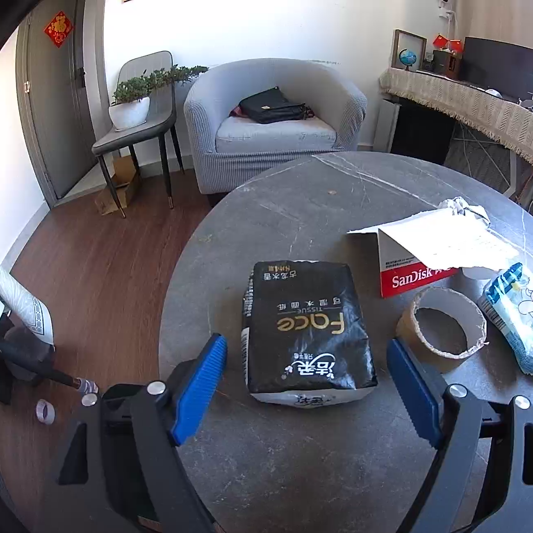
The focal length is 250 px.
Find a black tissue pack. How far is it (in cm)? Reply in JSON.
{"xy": [307, 328], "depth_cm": 10.9}
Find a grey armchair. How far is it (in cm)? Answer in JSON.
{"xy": [274, 122], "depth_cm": 93.7}
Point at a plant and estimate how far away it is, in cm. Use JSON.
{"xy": [135, 115], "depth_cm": 80.9}
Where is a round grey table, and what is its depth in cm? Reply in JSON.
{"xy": [315, 463], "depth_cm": 8.7}
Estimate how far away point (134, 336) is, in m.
0.642
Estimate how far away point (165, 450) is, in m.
0.044
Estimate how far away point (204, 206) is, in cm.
111.2
